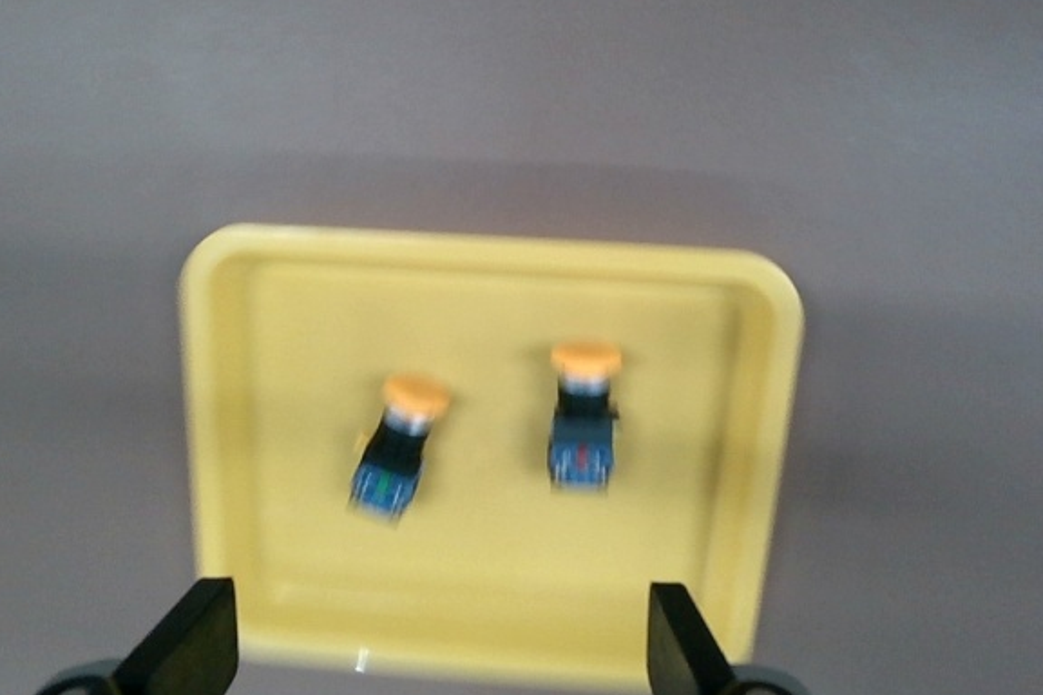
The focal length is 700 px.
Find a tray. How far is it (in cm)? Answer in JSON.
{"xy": [511, 578], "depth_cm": 43.9}
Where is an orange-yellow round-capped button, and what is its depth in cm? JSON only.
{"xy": [413, 395], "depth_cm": 40.9}
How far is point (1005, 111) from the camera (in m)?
0.360
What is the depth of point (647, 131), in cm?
37.3
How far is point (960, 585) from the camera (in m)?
0.421
